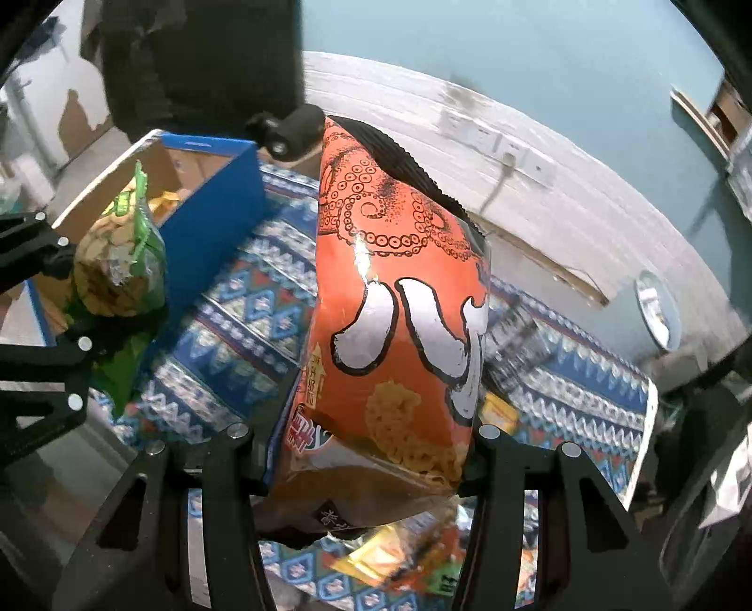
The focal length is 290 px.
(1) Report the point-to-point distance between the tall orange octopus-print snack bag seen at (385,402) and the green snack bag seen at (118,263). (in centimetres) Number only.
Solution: 10.7
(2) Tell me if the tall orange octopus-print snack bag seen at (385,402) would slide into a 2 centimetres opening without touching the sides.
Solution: no
